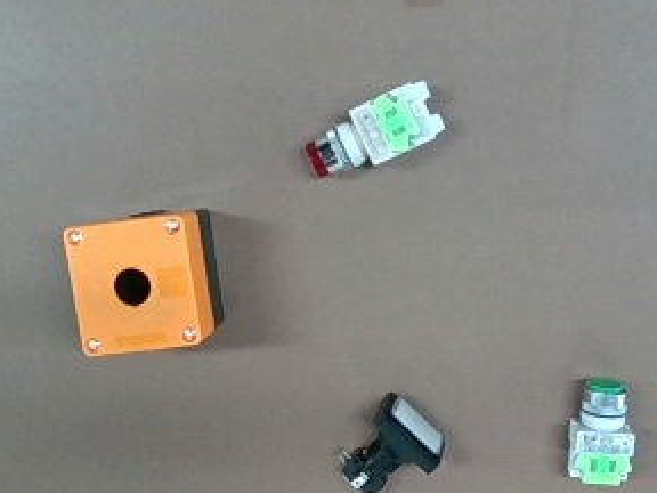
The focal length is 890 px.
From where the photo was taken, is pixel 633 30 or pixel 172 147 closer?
pixel 633 30

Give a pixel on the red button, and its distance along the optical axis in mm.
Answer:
(379, 128), 532 mm

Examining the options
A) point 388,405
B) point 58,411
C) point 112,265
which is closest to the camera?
point 112,265

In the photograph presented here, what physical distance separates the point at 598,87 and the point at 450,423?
0.235 m

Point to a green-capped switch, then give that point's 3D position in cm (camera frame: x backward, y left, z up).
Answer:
[601, 434], at (-54.0, -17.2, -11.8)

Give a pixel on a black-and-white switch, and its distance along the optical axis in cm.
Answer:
(398,441), 54.8 cm

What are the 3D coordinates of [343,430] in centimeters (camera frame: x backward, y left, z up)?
(-58.4, -1.1, -12.2)

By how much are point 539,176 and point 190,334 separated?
0.235 m

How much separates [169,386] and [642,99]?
0.356 m

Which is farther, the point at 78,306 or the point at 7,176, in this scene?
the point at 7,176

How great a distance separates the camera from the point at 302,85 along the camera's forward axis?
56.1 cm

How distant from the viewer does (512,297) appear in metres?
0.562

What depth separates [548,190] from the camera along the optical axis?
552 mm

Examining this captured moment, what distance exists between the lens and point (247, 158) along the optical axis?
570mm

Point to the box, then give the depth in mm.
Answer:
[140, 286], 534 mm

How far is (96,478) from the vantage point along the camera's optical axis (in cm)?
60.6

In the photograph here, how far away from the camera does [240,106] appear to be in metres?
0.567

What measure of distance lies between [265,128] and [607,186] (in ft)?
0.719

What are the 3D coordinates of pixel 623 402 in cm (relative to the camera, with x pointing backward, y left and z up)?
(-54.3, -18.7, -9.9)

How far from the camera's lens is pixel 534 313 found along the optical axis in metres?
0.562

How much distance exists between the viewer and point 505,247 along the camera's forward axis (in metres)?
0.559
